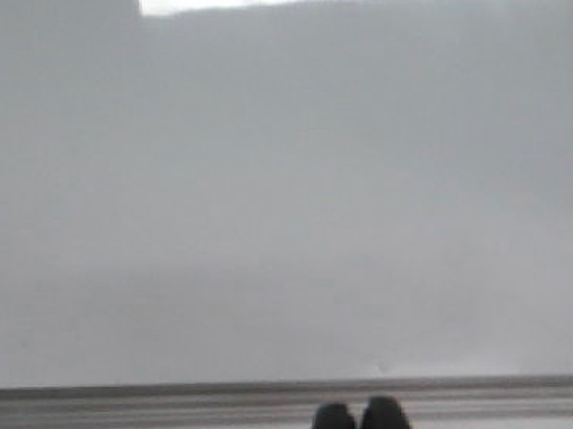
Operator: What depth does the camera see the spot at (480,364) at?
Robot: 8 inches.
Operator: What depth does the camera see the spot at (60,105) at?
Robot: 9 inches.
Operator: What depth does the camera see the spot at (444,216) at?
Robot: 8 inches.
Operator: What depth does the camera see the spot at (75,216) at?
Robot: 9 inches.
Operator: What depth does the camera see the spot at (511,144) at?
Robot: 8 inches.
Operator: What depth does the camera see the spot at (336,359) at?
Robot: 8 inches.
